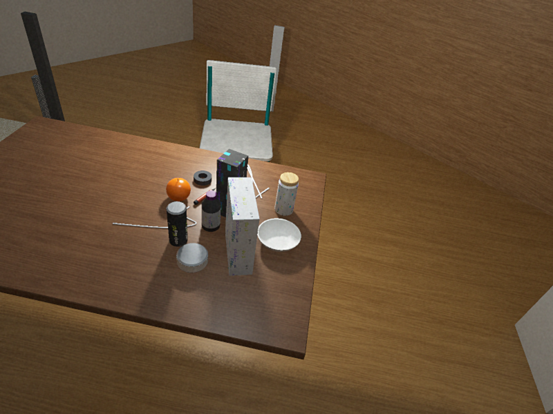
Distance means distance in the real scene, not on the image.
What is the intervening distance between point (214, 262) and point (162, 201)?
1.010ft

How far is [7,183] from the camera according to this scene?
121.6cm

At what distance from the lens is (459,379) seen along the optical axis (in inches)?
73.27

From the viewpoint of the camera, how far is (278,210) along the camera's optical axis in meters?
1.25

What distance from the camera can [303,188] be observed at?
1.39m

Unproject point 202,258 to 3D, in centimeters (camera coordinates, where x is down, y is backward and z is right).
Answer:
(14.0, -103.9, -20.2)

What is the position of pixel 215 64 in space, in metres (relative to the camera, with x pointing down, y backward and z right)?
(-0.858, -2.293, -0.368)

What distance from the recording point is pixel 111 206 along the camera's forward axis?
3.920ft

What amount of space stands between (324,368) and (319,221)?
2.998 ft

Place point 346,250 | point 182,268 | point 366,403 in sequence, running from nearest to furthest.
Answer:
point 182,268 < point 366,403 < point 346,250

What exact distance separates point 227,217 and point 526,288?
85.81 inches

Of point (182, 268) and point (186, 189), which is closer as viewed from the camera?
point (182, 268)

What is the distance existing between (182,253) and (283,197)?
0.36 meters

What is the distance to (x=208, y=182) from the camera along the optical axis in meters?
1.33

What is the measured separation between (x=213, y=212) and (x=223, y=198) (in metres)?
0.07

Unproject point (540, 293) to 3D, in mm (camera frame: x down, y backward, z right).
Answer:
(535, -2352, 1625)

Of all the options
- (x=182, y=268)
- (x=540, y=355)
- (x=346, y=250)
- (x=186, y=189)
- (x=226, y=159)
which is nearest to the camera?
(x=182, y=268)

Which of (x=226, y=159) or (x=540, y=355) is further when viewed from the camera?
(x=540, y=355)

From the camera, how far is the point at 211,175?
4.417ft

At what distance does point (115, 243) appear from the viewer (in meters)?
1.08

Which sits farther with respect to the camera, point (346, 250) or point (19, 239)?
point (346, 250)

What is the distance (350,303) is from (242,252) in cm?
130.0

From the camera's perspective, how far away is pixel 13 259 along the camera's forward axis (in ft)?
3.29
